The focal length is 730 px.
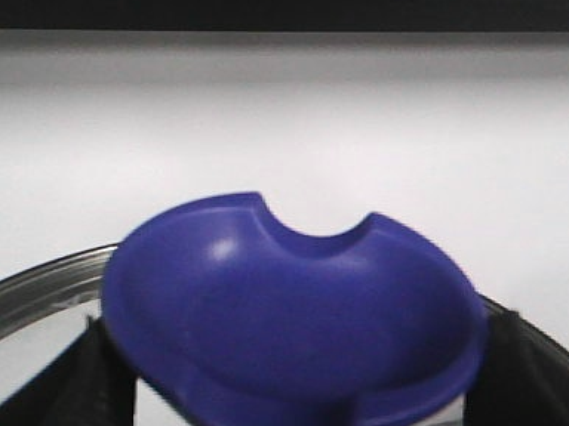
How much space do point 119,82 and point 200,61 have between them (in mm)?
40

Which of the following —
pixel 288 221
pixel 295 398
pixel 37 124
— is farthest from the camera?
pixel 288 221

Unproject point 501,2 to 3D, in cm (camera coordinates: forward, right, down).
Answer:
(31.2, 9.5, -9.2)

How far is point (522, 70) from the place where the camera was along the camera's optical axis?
0.411 m

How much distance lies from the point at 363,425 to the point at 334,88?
0.979 feet

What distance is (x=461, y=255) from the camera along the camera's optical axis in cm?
46.2

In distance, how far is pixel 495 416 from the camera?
104 mm

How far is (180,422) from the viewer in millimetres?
461

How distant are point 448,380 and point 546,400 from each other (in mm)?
16

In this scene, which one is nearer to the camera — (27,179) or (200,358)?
(200,358)

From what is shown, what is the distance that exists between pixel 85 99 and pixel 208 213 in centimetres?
23.3

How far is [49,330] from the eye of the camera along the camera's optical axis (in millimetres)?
398

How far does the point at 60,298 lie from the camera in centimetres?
17.6

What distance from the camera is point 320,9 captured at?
11.33 inches

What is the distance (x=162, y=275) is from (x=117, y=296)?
1.1 centimetres

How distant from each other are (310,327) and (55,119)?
254 mm

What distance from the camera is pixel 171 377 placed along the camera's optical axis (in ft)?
0.329

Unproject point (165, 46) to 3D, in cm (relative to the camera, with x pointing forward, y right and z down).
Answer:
(34.1, -5.6, -7.8)

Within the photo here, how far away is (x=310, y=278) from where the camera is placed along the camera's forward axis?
12.6 centimetres

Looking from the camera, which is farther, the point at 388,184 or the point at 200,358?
the point at 388,184

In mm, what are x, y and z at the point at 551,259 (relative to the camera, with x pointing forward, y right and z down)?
(489, 179, 31)

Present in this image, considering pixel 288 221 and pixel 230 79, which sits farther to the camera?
pixel 288 221

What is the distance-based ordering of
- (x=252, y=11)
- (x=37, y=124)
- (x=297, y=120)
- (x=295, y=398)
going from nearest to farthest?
(x=295, y=398) → (x=252, y=11) → (x=37, y=124) → (x=297, y=120)
